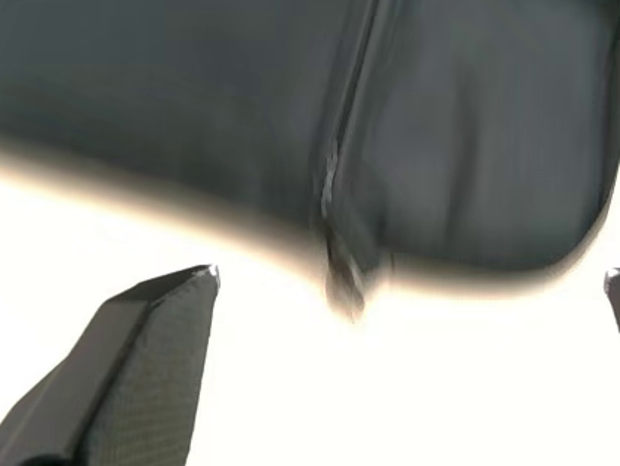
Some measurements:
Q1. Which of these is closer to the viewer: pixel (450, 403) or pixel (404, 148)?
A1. pixel (450, 403)

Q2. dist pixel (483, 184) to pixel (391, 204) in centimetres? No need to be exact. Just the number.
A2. 3

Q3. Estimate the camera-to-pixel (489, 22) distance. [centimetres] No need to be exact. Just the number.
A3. 23

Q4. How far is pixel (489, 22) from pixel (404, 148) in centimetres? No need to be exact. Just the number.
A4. 7

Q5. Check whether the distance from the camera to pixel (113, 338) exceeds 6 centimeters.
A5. Yes

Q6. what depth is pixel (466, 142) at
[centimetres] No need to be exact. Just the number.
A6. 21

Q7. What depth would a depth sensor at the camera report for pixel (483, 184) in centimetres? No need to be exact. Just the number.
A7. 20

